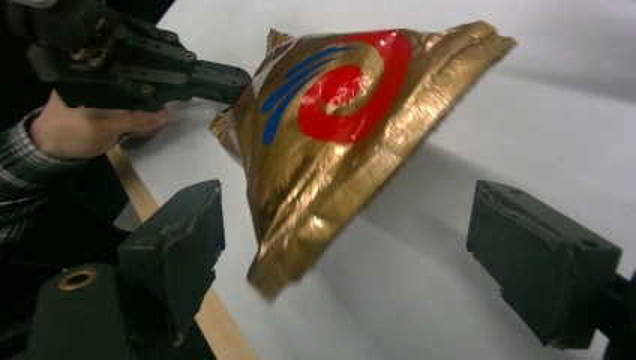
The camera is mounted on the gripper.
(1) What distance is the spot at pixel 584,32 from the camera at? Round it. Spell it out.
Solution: Fourteen centimetres
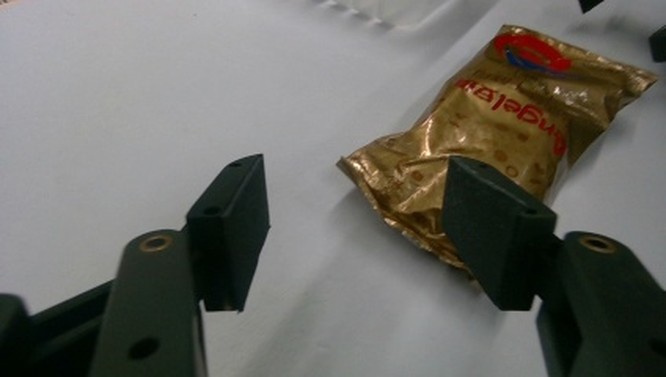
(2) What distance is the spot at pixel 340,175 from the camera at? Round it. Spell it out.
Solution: Nineteen centimetres
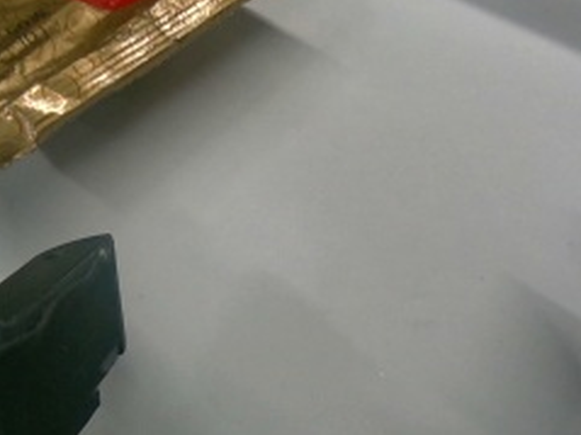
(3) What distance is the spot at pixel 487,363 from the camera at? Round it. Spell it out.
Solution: Eleven centimetres
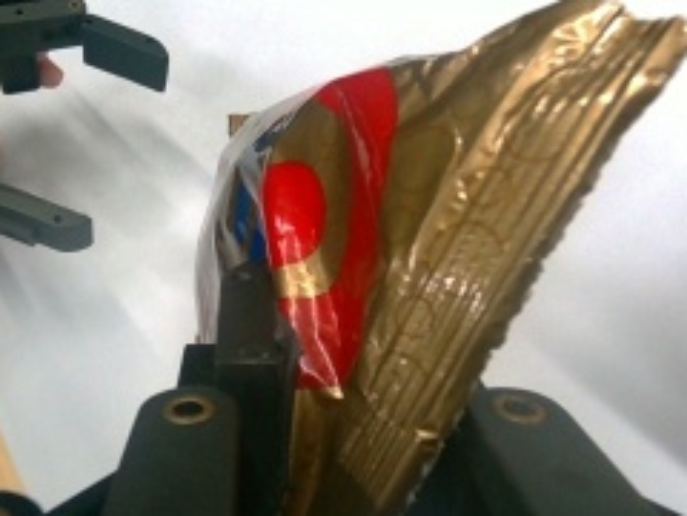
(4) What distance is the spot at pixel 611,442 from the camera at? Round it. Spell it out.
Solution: Twenty centimetres
